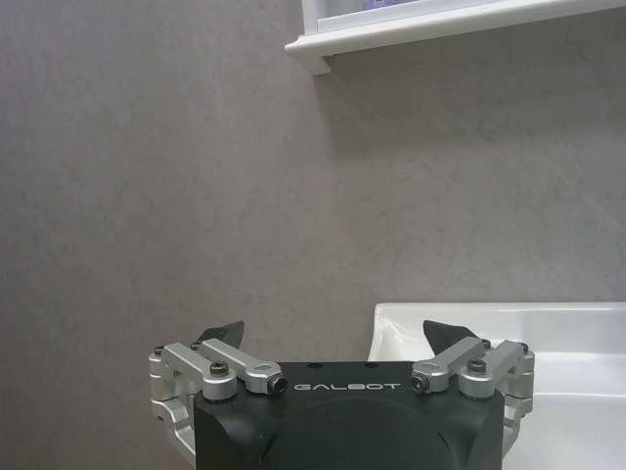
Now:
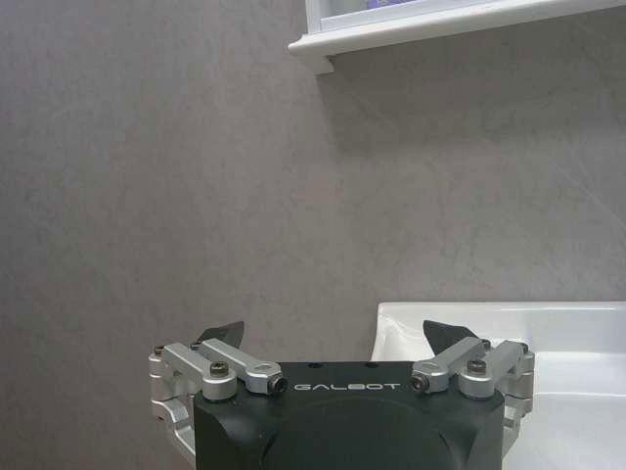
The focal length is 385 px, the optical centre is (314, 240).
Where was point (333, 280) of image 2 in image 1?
[330, 281]
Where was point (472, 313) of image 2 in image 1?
[471, 314]
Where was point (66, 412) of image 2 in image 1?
[62, 414]
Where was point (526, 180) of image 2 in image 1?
[523, 181]
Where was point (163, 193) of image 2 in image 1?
[160, 193]
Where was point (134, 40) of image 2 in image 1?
[131, 40]
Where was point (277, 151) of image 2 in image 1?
[274, 151]
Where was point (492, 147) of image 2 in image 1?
[489, 148]
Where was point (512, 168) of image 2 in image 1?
[508, 169]
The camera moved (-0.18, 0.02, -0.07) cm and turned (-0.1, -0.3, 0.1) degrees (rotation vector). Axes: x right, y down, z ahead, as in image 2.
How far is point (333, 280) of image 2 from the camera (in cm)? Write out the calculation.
Same point in image 1: (330, 281)
Lens distortion: small
With the camera's turn undone = (330, 281) rotated by (0.1, 0.3, -0.1) degrees = (332, 280)
Shift in x = 332 − 333 = -1 px, too small to triangulate
Depth by eye ≈ 63.2 cm
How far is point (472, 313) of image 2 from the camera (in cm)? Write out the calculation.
Same point in image 1: (471, 314)
Lens distortion: small
With the camera's turn undone = (471, 314) rotated by (0.1, 0.3, -0.1) degrees = (473, 313)
Shift in x = 473 − 472 = 1 px, too small to triangulate
Depth by eye ≈ 56.3 cm
